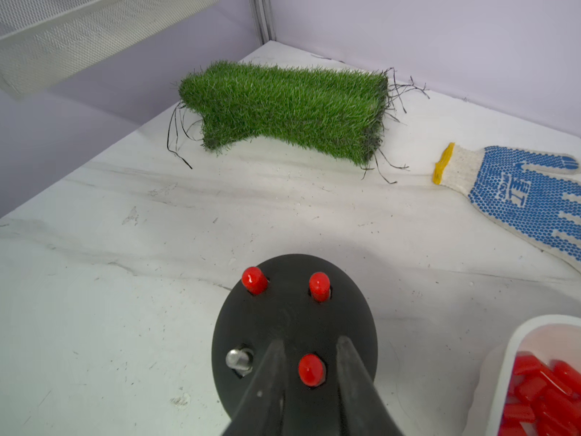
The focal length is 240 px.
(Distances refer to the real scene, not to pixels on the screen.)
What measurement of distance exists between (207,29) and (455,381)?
0.685 m

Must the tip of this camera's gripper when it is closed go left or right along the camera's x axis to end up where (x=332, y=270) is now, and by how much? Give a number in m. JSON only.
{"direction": "right", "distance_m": 0.023}

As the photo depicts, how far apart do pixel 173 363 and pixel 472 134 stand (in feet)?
1.525

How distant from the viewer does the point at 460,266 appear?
0.250 meters

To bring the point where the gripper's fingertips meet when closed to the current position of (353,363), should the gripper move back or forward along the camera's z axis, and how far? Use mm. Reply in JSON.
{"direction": "back", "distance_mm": 18}

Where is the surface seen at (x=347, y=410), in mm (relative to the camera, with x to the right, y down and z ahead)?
(15, 48, 65)

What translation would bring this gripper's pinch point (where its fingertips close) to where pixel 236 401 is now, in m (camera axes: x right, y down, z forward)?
(-0.037, 0.046, 0.044)

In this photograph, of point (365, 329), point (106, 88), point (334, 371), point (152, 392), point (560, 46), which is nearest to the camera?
point (334, 371)

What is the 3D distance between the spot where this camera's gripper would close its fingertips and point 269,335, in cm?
4.6

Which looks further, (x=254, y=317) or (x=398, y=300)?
(x=398, y=300)

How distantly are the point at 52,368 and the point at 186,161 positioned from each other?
0.276 metres

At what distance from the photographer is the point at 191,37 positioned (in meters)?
0.518

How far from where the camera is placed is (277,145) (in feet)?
1.291

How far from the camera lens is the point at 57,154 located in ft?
1.494

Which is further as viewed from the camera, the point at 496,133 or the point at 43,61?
the point at 496,133

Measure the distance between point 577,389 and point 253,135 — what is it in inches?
17.60

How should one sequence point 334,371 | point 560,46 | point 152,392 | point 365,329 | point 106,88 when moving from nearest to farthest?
point 334,371 → point 365,329 → point 152,392 → point 560,46 → point 106,88

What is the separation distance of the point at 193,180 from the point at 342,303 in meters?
0.310

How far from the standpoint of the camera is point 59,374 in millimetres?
266

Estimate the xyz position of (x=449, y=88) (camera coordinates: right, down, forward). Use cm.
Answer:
(28.4, -21.5, 41.1)

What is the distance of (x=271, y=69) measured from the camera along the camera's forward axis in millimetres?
447

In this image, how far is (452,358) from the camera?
21.1cm

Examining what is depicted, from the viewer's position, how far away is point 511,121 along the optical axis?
340 mm

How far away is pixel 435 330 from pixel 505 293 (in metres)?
0.081

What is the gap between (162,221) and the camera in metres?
0.349

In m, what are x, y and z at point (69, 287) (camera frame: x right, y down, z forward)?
(-0.266, 0.079, 0.318)

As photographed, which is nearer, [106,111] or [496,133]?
[496,133]
